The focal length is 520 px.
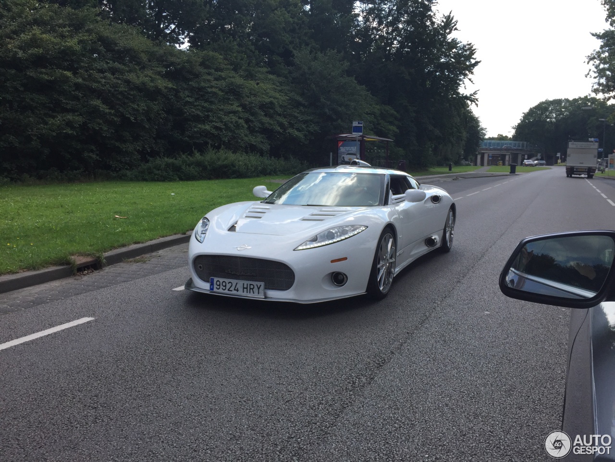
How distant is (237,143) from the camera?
96.5ft

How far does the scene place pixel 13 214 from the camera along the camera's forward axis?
35.5ft

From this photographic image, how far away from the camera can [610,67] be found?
43344 mm

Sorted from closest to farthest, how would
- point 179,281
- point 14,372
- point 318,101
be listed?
point 14,372 → point 179,281 → point 318,101

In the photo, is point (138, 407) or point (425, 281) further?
point (425, 281)

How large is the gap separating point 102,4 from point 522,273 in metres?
37.8

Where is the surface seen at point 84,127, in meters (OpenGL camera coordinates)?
(-9.87, 4.59, -23.22)

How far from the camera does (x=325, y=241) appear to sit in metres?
4.97

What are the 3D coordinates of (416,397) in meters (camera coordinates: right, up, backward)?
(0.67, -1.03, -3.25)

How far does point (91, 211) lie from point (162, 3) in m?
30.4

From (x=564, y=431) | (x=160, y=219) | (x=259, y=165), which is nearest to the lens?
(x=564, y=431)

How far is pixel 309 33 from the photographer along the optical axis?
46969mm

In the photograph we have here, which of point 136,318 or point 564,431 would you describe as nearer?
point 564,431

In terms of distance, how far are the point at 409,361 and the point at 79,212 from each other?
31.6 feet

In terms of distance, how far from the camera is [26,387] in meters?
3.43

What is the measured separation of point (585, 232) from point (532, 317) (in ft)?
11.7

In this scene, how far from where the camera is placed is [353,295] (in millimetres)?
5094

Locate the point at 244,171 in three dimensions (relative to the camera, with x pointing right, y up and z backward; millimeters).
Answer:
(-3084, 2920, -25578)

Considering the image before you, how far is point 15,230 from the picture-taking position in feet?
29.1

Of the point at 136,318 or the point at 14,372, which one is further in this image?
the point at 136,318

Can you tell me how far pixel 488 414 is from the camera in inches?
119

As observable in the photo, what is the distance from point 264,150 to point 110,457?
29.7 m

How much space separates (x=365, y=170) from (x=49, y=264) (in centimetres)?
427
